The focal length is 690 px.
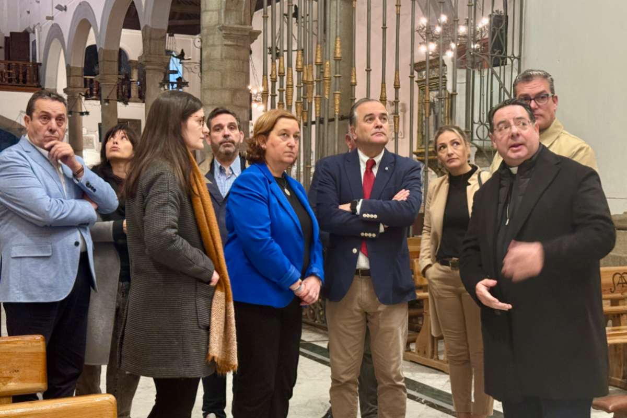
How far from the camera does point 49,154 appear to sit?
8.90 feet

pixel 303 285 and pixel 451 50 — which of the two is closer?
pixel 303 285

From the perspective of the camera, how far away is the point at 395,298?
2.93 meters

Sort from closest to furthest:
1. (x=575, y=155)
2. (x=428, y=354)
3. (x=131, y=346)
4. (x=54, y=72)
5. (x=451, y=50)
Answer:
(x=131, y=346) < (x=575, y=155) < (x=428, y=354) < (x=451, y=50) < (x=54, y=72)

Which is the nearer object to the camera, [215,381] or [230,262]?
[230,262]

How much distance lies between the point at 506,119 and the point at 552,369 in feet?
2.61

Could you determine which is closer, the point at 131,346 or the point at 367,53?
the point at 131,346

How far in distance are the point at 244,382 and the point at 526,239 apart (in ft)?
3.92

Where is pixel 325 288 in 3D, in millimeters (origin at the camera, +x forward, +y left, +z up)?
(3023, -51, -347)

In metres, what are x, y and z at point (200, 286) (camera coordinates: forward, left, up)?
(2.35, 0.38, -0.26)

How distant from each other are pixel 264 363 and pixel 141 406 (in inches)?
58.5

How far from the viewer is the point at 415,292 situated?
9.84ft

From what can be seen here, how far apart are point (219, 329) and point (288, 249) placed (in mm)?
489

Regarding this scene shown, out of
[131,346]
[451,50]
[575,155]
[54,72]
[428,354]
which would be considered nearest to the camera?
[131,346]

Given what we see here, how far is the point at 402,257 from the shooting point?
2994 mm

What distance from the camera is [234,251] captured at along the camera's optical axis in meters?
2.70

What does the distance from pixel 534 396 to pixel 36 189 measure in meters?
1.89

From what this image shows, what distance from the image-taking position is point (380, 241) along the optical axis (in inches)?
116

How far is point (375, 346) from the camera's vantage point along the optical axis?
2998mm

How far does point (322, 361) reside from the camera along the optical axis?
480 centimetres

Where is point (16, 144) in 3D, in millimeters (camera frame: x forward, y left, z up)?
(2754, 1178, 254)

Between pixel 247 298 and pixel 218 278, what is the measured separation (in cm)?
30

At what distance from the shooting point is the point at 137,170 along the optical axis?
2.37 meters
